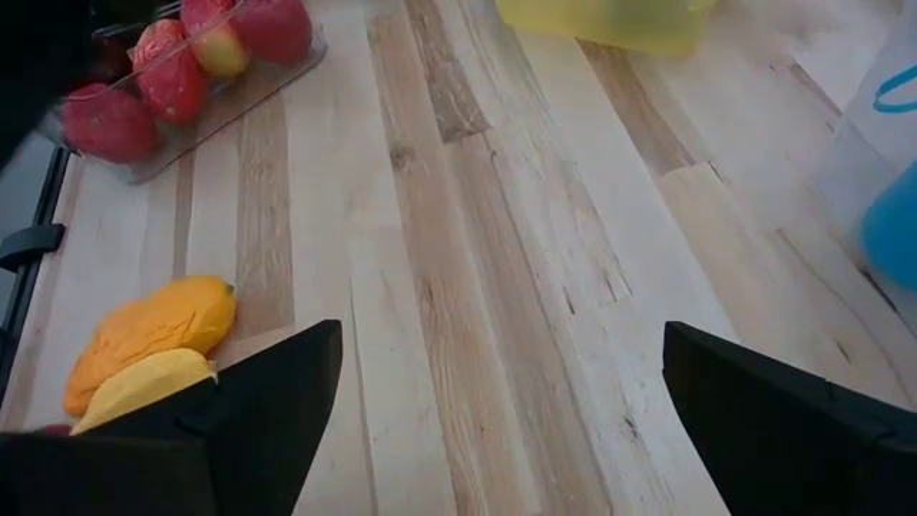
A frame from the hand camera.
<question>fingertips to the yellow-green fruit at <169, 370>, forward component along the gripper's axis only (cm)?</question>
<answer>13.6 cm</answer>
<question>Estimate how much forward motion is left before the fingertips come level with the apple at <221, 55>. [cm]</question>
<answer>35.0 cm</answer>
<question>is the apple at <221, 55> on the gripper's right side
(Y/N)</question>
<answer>N</answer>
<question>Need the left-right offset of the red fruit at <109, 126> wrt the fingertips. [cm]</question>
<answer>30.0 cm to the left</answer>
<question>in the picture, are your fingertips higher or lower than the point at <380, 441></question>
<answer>higher</answer>
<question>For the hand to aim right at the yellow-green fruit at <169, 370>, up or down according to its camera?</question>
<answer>down</answer>
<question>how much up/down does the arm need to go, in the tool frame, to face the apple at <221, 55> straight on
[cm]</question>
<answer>8.2 cm up</answer>
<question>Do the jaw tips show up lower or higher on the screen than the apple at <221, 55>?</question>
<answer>lower</answer>
